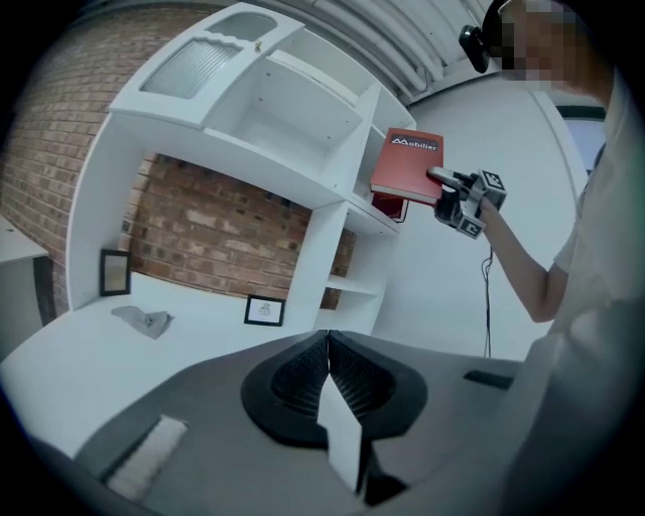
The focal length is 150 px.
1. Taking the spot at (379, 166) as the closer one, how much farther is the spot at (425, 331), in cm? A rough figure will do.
32 cm
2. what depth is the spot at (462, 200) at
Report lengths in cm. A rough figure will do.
26 cm
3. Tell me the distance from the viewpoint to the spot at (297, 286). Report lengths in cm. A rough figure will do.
56 cm
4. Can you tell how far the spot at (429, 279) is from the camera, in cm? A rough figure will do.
73 cm
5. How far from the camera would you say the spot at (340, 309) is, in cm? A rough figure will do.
73 cm
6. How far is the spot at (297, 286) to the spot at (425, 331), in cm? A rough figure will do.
69 cm
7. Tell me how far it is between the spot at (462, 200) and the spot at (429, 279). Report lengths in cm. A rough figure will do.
59 cm
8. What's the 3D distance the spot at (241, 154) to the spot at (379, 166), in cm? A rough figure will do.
35 cm
